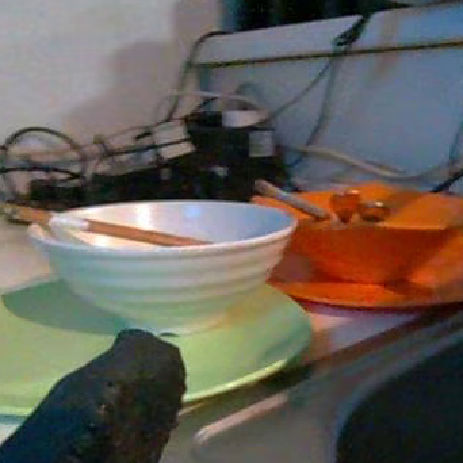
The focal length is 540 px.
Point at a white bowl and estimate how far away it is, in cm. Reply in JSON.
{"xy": [178, 290], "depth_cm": 29.3}
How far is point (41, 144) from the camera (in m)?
0.759
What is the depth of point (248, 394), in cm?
27.8
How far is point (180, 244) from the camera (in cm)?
36.5
